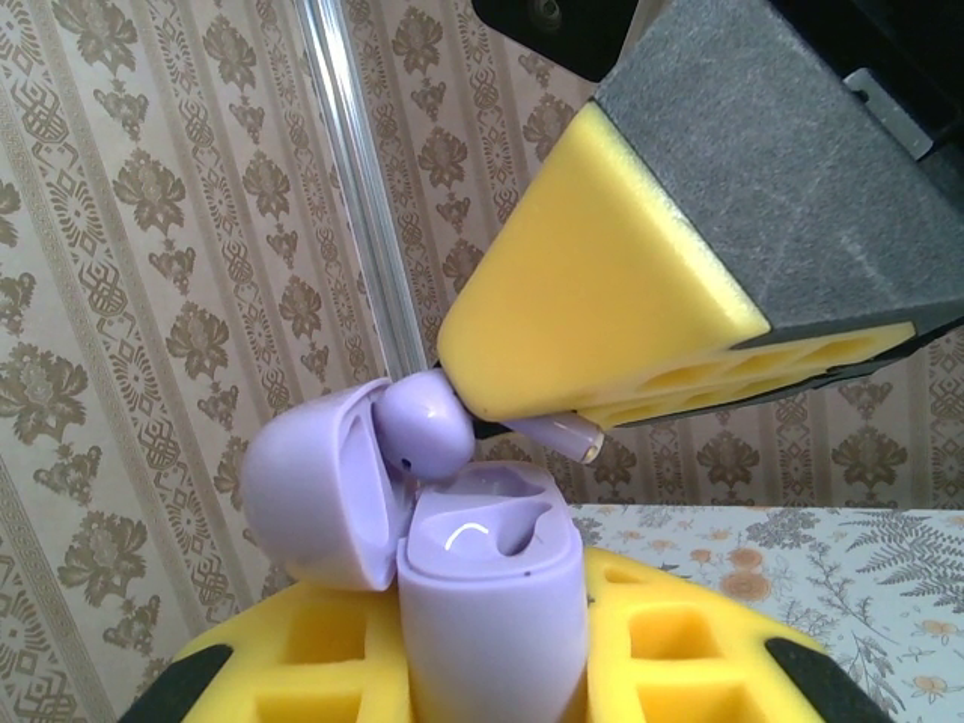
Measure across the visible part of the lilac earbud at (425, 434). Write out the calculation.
True span ≈ 1.4 cm
Opposite edges: (399, 381), (446, 477)
Span in the image = sqrt((446 - 399)^2 + (477 - 381)^2) = 107 px
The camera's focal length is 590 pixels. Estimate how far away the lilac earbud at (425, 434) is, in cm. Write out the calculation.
Depth = focal length * true span / span in the image = 590 * 1.4 / 107 = 7.7 cm
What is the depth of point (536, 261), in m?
0.072
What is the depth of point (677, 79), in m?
0.068
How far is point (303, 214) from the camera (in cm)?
67.9
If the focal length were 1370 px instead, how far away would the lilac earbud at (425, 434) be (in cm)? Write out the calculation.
Depth = focal length * true span / span in the image = 1370 * 1.4 / 107 = 17.9 cm
